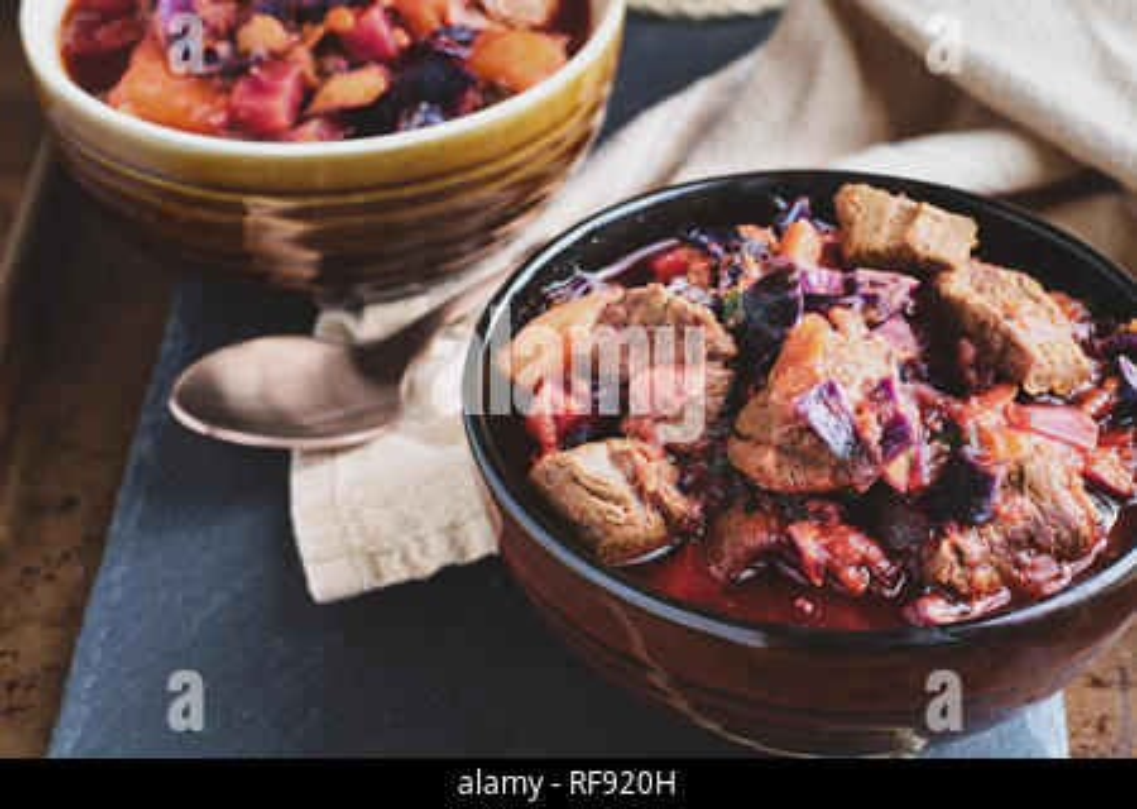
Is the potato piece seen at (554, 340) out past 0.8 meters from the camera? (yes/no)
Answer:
no
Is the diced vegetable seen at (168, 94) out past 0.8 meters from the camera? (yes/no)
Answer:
no
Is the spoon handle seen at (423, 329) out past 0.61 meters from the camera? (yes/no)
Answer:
no
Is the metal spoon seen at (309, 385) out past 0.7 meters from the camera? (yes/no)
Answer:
no
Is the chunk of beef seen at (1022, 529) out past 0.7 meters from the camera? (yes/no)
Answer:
no
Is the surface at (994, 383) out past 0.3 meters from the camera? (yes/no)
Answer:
yes
